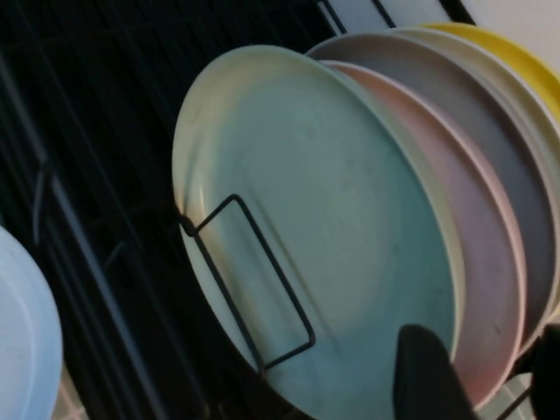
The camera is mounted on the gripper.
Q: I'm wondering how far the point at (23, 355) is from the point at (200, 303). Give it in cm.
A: about 10.8 centimetres
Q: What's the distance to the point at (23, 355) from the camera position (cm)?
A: about 29.2 centimetres
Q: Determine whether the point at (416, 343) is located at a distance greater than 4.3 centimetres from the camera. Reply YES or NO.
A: YES
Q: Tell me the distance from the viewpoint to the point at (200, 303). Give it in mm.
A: about 351 millimetres
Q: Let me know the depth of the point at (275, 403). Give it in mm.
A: about 347 millimetres
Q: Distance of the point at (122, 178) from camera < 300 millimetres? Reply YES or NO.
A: NO
